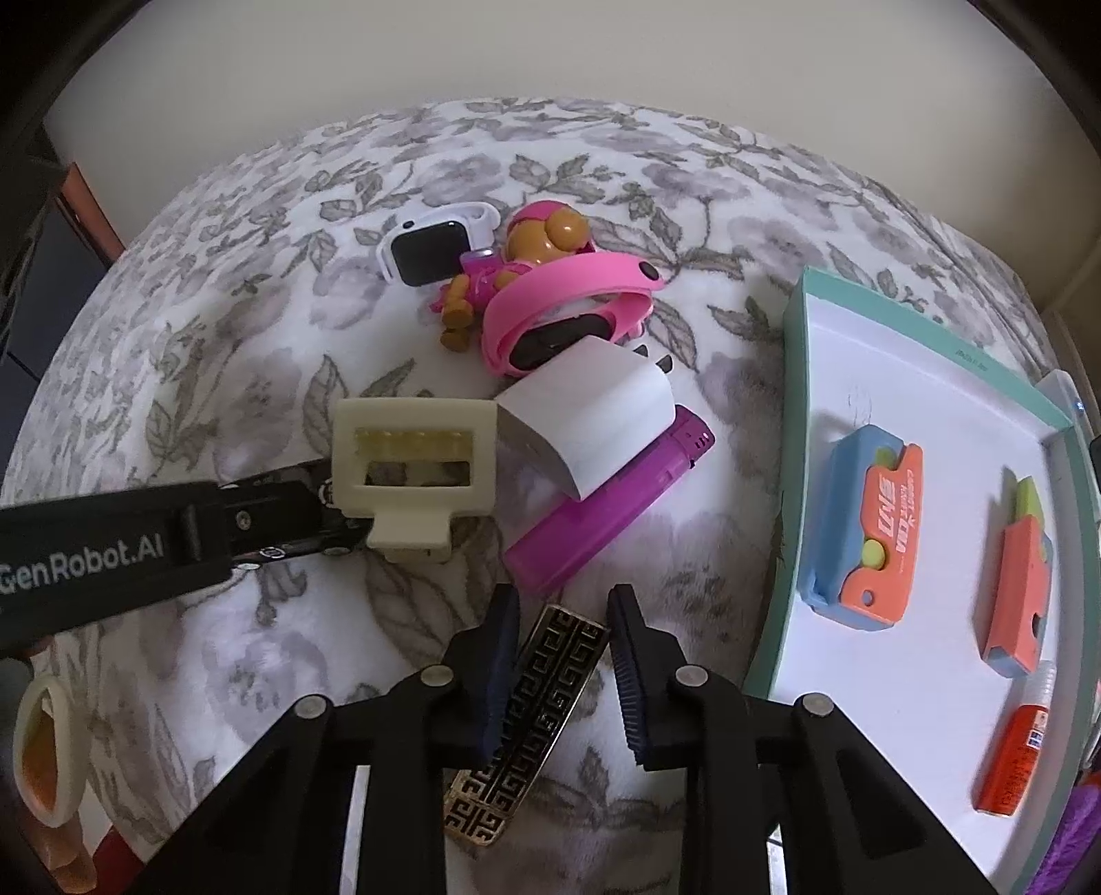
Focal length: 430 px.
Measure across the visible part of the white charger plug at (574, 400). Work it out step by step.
Physical size ≈ 4.0 cm
Edges: (543, 364), (627, 462)
Size in pixels = √((627 - 543)² + (462 - 364)²) = 129 px
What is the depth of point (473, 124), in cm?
26.3
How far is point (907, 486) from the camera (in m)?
0.109
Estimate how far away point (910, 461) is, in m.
0.112
